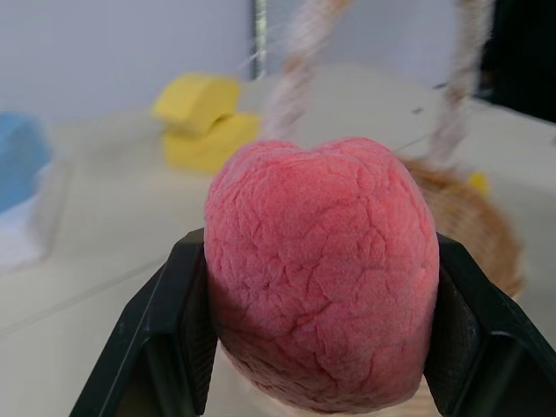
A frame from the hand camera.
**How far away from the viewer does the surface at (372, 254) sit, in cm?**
6.1 centimeters

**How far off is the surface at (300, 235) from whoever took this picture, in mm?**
62 millimeters

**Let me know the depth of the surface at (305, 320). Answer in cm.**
6.4 centimeters

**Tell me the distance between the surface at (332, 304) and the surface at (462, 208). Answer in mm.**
231 millimeters

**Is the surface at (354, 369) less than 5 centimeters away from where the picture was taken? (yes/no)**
No

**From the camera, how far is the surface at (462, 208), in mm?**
255 millimeters

